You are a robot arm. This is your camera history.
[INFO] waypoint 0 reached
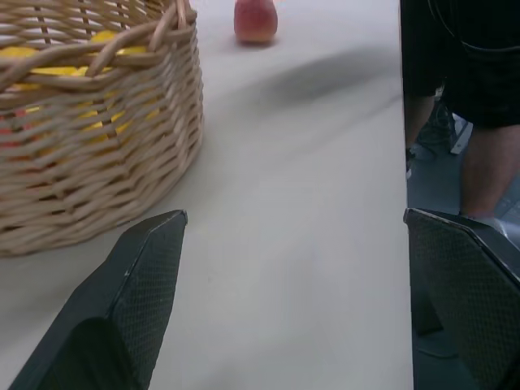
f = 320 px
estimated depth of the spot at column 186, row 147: 8.0 inches
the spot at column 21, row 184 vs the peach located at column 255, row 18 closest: the spot at column 21, row 184
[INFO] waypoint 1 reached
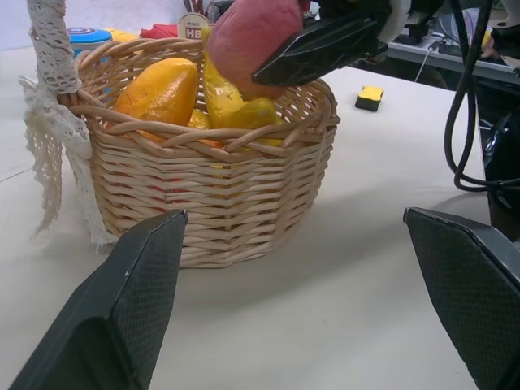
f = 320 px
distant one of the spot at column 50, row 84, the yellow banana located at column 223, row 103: the yellow banana located at column 223, row 103
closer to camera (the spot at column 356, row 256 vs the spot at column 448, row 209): the spot at column 356, row 256
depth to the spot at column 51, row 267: 8.0 inches
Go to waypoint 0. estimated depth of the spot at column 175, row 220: 3.7 inches
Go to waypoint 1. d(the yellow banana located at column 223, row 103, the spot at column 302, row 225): 4.6 inches
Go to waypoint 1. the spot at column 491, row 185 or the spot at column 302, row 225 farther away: the spot at column 491, row 185
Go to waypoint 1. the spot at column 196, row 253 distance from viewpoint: 8.0 inches
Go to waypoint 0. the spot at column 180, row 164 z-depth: 7.9 inches
